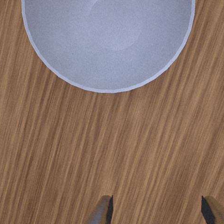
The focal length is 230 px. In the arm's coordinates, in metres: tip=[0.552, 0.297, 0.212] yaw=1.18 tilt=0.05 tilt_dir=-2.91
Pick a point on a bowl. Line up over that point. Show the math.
Bowl: pixel (108, 39)
Going straight down, the gripper lands at: (150, 140)
Gap right in the picture: about -0.048 m
Gap up in the picture: about 0.117 m
Picture right, in the arm's axes = (cos(yaw), sin(yaw)) = (cos(1.18), sin(1.18)) = (0.381, 0.925)
Picture up, in the arm's axes = (-sin(yaw), cos(yaw)) = (-0.925, 0.381)
Move = gap right * picture right + gap up * picture up = -0.048 * (0.381, 0.925) + 0.117 * (-0.925, 0.381) = (-0.127, 0.000) m
New position = tip + move = (0.552, 0.297) + (-0.127, 0.000) = (0.425, 0.297) m
Length of the move = sqrt((-0.127)^2 + 0.000^2) = 0.127 m
Lined up before moving (within 0.02 m)? 0.127 >= 0.02, so no
